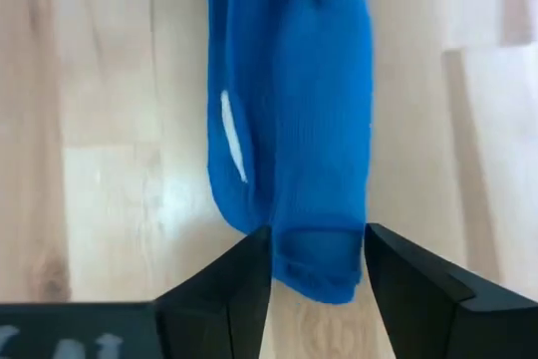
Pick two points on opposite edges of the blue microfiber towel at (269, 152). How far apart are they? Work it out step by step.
Physical size ≈ 6.7 cm
Edge pixels: (209, 152), (369, 152)
Size in pixels = 369 - 209 = 160 px
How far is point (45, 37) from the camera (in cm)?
14.6
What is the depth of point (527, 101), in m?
0.148
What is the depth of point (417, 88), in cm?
14.7
